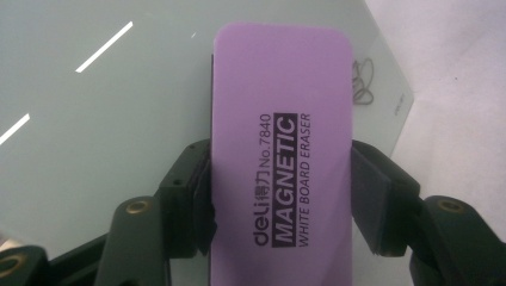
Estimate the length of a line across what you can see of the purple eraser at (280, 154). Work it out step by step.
Real size ≈ 4.3 cm
Endpoints: (211, 154), (349, 154)
Size in pixels = 349 - 211 = 138 px
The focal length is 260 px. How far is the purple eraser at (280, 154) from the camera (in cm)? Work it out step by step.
Depth = focal length · real size / size in pixels = 260 · 4.3 / 138 = 8.1 cm
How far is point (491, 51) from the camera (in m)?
0.22
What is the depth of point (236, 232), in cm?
7.7
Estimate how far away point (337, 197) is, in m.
0.08
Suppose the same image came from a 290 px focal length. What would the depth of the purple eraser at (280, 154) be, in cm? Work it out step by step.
Depth = focal length · real size / size in pixels = 290 · 4.3 / 138 = 9.0 cm
